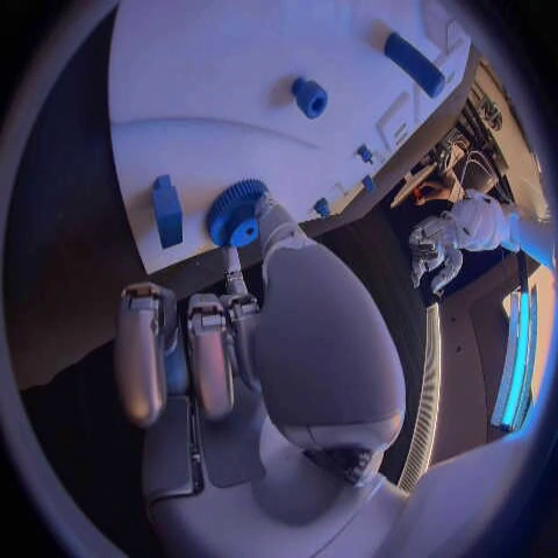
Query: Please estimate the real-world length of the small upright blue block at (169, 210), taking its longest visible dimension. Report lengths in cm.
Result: 3.2
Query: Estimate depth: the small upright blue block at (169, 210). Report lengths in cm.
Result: 6.3
